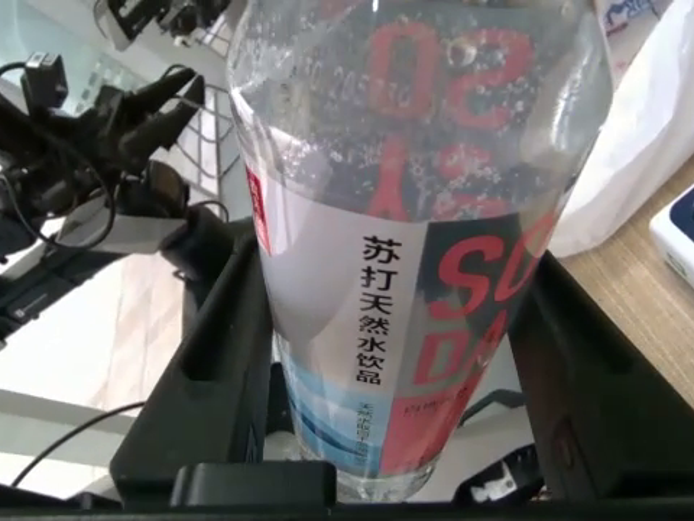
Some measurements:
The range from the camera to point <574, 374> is 0.079 m.
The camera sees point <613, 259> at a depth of 0.390 m.
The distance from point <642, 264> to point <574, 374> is 0.353 m.
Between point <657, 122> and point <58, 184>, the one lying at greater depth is point <58, 184>.
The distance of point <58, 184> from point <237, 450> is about 0.491 m.
